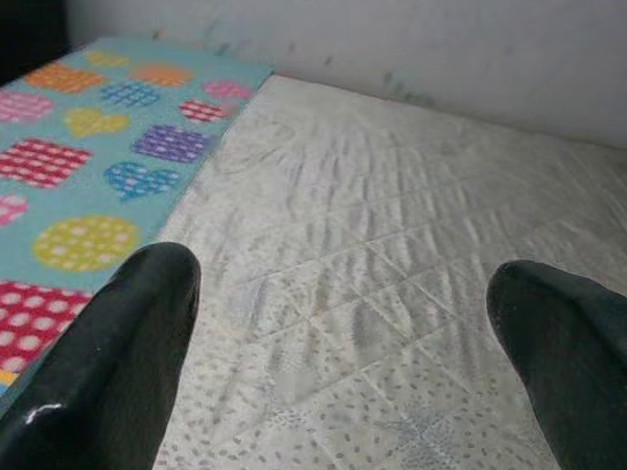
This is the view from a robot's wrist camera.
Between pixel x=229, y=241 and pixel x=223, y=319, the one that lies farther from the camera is pixel x=229, y=241.
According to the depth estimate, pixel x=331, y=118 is 47 in from the camera.
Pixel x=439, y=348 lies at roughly 24 in from the camera.
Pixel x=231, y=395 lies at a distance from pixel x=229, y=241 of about 11 in.
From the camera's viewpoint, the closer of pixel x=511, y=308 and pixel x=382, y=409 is pixel x=511, y=308.
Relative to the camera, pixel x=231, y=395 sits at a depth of 19 in.
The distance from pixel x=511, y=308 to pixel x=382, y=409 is 18 in.
